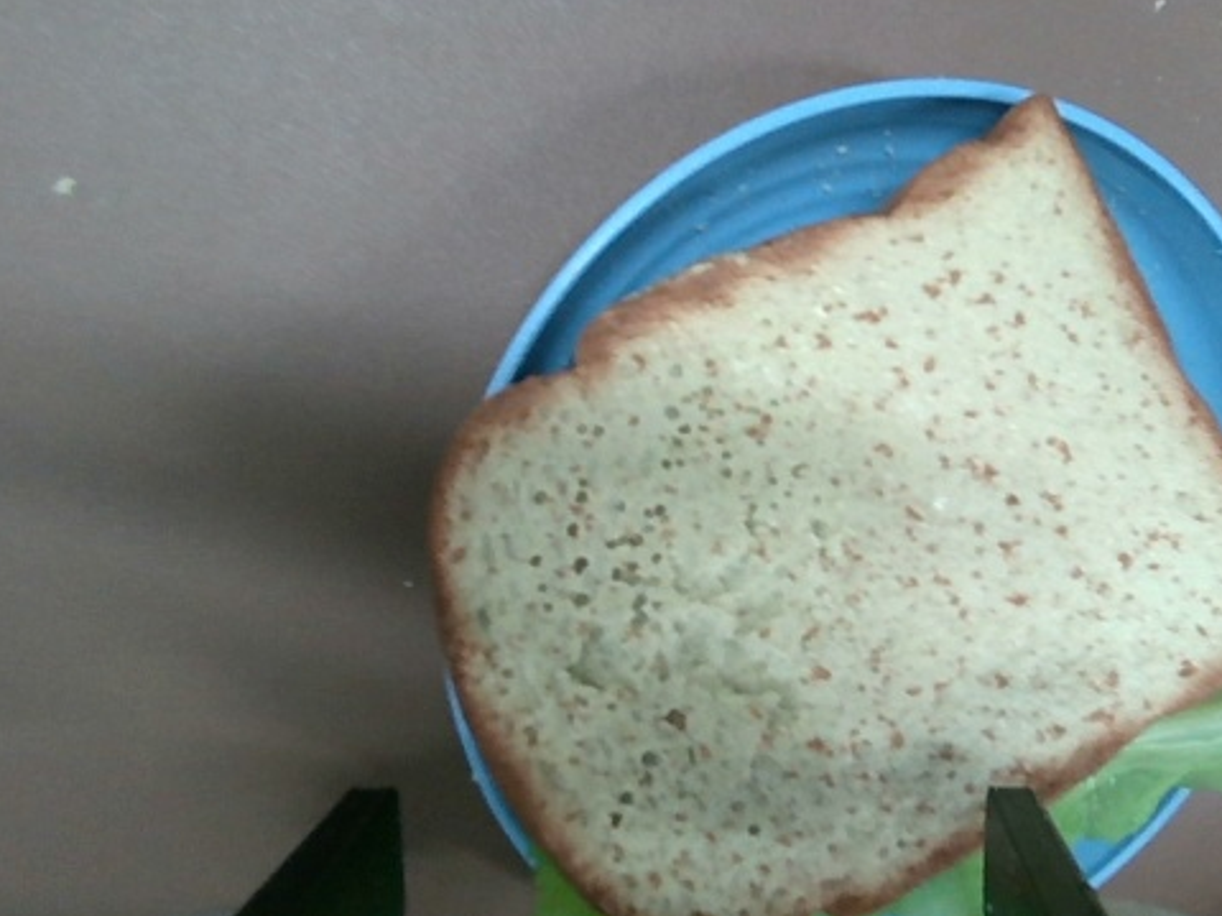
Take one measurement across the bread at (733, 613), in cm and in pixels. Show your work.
Real size ≈ 14.6 cm
Opposite edges: (483, 742), (1185, 382)
Size in pixels = sqrt((1185 - 483)^2 + (742 - 382)^2) = 789 px
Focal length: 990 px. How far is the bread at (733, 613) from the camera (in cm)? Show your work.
Depth = focal length * real size / size in pixels = 990 * 14.6 / 789 = 18.3 cm
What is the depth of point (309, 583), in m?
0.192
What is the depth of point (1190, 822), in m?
0.285
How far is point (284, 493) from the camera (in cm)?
18.8
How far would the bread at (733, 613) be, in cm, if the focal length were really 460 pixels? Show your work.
Depth = focal length * real size / size in pixels = 460 * 14.6 / 789 = 8.5 cm
